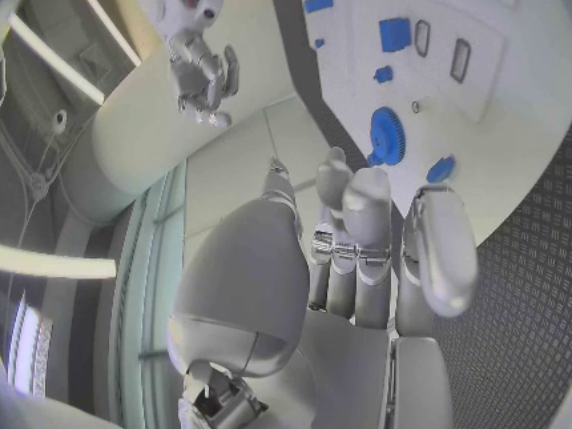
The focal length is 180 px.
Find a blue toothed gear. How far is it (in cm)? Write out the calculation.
Position in the image: (387, 133)
Endpoints: (386, 107), (386, 163)
Apparent size = 163 - 107 = 56 px
Actual size ≈ 6.0 cm
Depth = focal length · actual size / apparent size = 180 · 6.0 / 56 = 19.3 cm
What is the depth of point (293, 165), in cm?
132.9
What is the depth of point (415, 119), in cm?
15.6
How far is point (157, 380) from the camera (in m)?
0.987
